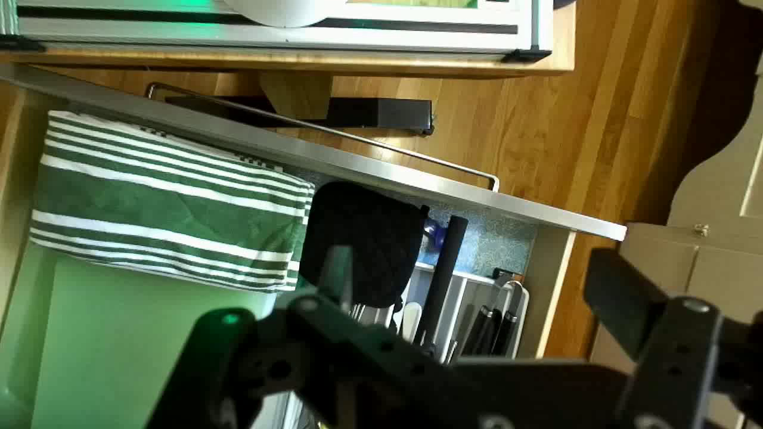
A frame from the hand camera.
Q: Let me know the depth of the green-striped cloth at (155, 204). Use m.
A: About 0.554 metres.
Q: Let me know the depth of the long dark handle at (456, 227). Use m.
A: About 0.672 metres.
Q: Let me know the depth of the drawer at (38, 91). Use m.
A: About 0.571 metres.
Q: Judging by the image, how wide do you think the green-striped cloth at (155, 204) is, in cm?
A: 17.3 centimetres or so.
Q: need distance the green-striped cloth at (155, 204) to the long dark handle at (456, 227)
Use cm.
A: approx 42.0 centimetres
